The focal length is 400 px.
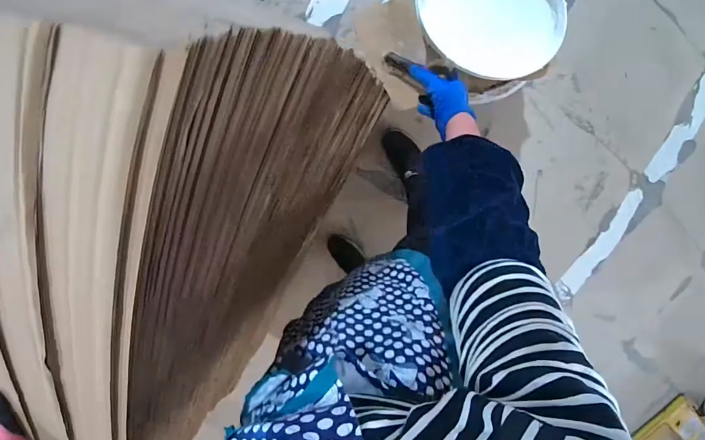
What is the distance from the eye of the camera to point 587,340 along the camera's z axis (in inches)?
50.65

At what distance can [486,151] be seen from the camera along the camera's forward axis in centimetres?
43.0

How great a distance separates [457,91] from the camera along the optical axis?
56.7 cm

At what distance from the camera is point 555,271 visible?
1188mm

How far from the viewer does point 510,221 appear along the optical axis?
1.248 feet

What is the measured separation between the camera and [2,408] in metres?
0.214

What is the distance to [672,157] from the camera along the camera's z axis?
92.2 cm
